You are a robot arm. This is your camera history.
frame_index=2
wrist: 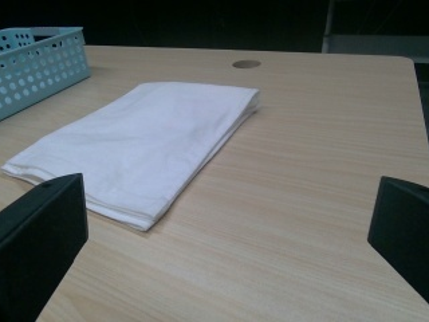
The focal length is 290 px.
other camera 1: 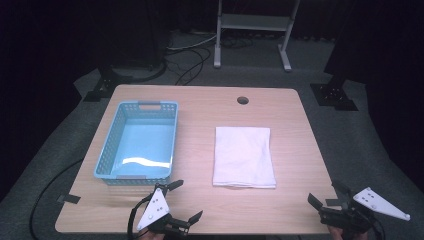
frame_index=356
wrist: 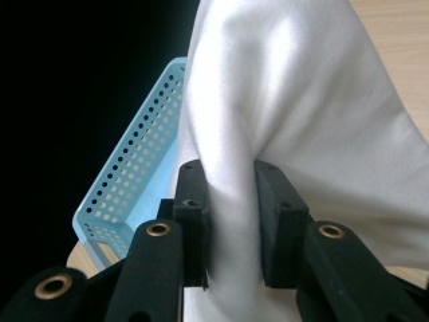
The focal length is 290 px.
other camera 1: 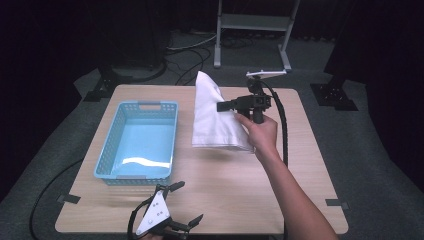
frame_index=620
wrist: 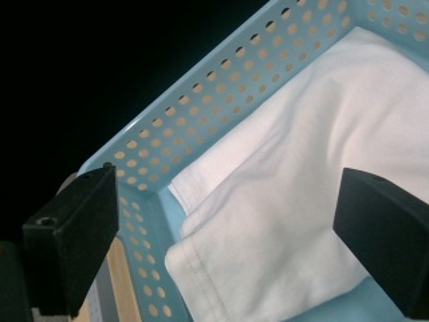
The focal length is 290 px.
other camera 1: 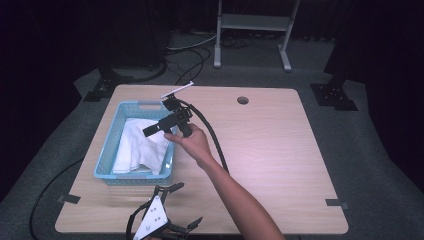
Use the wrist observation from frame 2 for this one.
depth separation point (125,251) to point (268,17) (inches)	66.2
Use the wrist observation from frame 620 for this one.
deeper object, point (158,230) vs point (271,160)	point (158,230)
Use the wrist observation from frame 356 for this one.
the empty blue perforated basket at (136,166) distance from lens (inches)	18.1
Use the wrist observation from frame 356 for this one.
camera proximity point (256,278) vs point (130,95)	point (256,278)
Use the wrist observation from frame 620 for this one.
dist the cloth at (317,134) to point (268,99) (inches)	3.2
